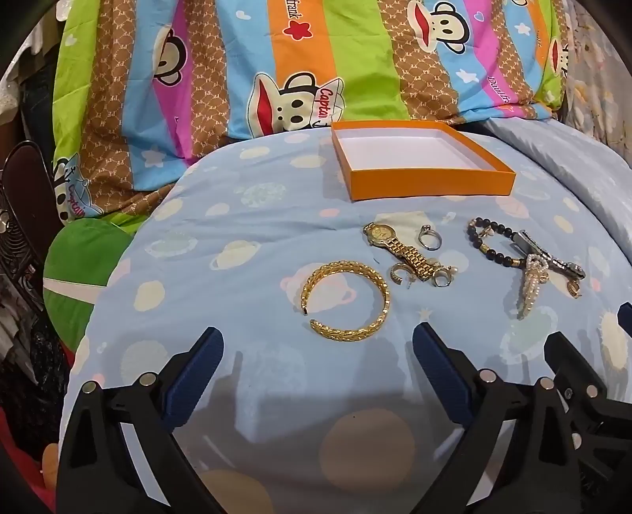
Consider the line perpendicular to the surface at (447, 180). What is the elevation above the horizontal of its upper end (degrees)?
about 2 deg
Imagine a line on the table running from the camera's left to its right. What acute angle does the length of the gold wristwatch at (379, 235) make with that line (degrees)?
about 63 deg
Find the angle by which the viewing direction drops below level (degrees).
about 45 deg
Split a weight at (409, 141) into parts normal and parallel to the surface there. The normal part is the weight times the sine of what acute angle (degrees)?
about 87 deg
